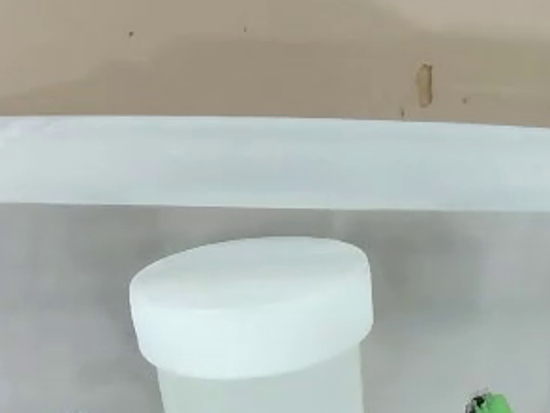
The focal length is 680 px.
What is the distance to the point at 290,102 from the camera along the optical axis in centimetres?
16.0

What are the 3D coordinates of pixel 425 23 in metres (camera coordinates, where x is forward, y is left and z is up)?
(0.154, -0.035, 0.043)

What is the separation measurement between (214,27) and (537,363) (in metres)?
0.13

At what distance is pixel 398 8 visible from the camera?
152 mm

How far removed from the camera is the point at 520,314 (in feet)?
0.60

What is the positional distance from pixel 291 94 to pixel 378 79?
0.02 metres

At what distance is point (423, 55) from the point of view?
0.514 feet

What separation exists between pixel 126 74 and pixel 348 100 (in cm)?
5.2

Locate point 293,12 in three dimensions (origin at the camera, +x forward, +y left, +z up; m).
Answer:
(0.152, -0.004, 0.044)

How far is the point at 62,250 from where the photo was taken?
0.17 meters

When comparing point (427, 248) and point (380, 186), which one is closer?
point (380, 186)

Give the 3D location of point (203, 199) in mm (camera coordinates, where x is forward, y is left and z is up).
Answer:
(92, 10, 1)

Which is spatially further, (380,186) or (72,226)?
(72,226)

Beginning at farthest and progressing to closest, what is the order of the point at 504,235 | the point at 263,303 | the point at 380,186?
the point at 504,235 > the point at 263,303 > the point at 380,186

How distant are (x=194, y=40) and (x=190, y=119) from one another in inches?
0.72

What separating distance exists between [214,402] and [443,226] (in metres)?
0.08

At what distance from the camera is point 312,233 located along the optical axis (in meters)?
0.17

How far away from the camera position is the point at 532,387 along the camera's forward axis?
0.635 ft

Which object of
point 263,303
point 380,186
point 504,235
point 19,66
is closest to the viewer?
point 380,186

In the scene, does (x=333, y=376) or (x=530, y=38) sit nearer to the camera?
(x=333, y=376)

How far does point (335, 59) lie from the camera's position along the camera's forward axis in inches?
6.15

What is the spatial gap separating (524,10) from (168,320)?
4.29 inches

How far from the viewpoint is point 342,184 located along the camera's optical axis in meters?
0.09
